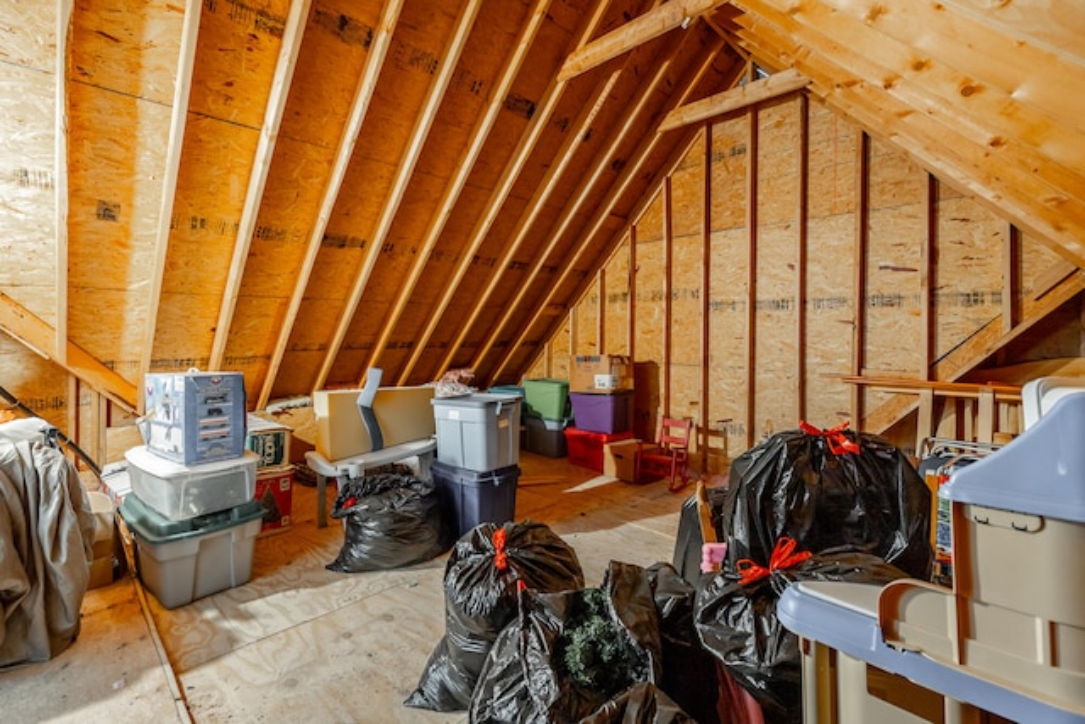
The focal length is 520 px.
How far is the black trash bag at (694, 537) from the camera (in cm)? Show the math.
Endpoints: (705, 487), (693, 586)
True size ≈ 39.2 cm
Size in the image = √((705 − 693)² + (586 − 487)²) = 100 px
Depth = focal length × true size / size in the image = 520 × 39.2 / 100 = 203.8 cm
